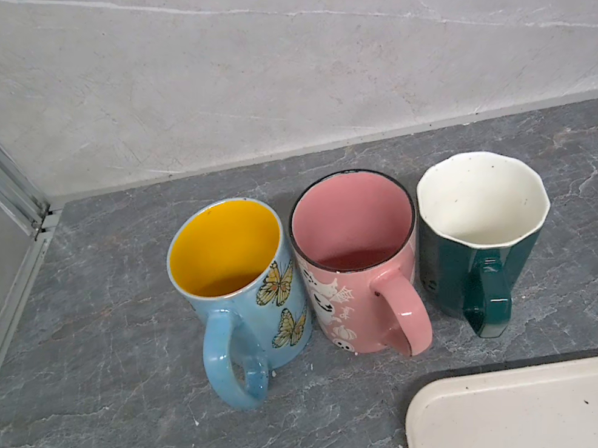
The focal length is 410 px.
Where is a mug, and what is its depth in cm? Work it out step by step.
Location: (228, 259)
Opposite edges: (210, 205), (269, 378)
Size in the image = sqrt((269 - 210)^2 + (378 - 205)^2) = 183 px
Real size ≈ 13.4 cm
Distance from the camera = focal length * real size / size in the image = 410 * 13.4 / 183 = 30.0 cm
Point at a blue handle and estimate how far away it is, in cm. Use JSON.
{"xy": [244, 397], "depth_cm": 27.7}
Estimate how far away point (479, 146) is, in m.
0.463
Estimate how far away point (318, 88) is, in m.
0.479
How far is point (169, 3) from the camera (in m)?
0.403
